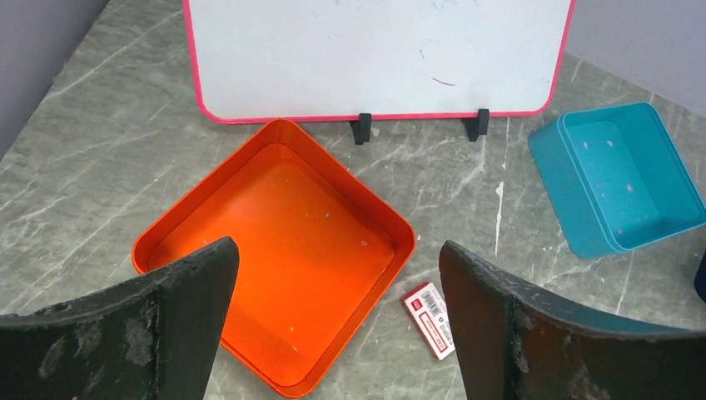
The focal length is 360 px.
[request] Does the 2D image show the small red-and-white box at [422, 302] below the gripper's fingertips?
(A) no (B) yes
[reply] B
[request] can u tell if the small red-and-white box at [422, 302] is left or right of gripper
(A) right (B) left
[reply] A
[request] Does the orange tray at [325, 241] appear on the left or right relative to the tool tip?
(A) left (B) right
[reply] A
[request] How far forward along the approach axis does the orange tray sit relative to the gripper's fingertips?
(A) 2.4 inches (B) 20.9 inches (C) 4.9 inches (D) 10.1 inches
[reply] C
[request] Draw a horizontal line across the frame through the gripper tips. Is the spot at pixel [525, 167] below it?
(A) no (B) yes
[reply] A
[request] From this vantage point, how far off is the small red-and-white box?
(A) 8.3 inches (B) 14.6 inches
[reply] B
